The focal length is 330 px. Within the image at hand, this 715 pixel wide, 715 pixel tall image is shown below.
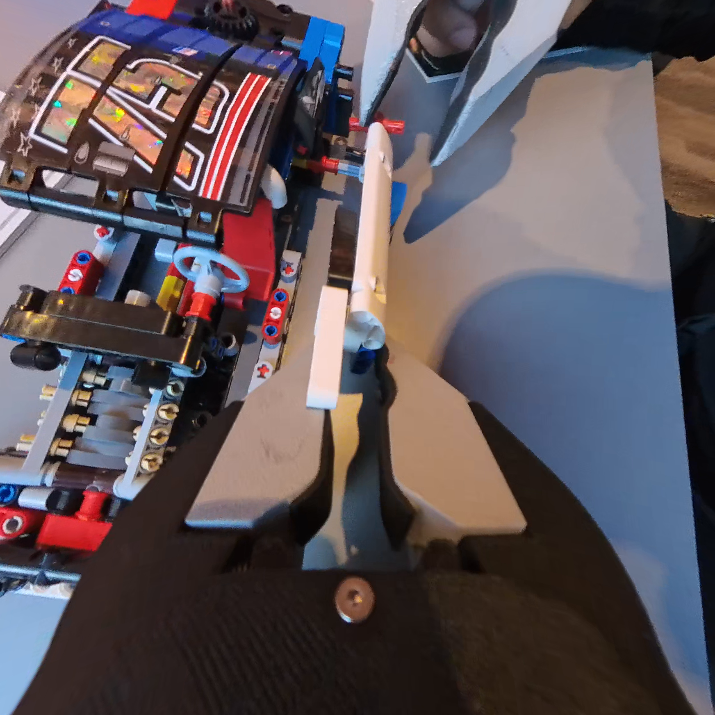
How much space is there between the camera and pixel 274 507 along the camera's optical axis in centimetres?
6.6

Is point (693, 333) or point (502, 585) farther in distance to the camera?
point (693, 333)

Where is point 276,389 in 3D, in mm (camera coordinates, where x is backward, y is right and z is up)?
(-99, -24, -10)

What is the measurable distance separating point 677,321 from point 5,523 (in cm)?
42.2

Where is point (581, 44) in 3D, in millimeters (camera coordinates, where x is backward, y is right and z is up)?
(-260, 170, 238)

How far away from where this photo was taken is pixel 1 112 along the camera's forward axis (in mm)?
96

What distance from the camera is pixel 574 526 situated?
6.2cm

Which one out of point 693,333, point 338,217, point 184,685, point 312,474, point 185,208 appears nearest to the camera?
point 184,685

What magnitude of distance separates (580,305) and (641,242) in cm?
6.9

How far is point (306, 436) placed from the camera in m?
0.083

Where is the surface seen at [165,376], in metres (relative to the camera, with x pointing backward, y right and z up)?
(-0.100, -0.059, -0.006)

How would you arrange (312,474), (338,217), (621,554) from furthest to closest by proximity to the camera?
1. (621,554)
2. (338,217)
3. (312,474)

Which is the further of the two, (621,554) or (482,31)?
(482,31)

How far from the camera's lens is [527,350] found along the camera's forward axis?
17.4 cm

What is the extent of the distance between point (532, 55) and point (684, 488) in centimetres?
20.8

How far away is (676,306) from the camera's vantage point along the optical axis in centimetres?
28.5

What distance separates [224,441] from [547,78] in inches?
12.74

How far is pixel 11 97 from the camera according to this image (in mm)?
98

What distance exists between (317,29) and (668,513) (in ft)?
0.917

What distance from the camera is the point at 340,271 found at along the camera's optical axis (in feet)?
0.369

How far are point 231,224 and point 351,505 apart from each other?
0.123 metres

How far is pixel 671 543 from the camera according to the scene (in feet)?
0.493

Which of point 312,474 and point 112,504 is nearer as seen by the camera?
point 312,474
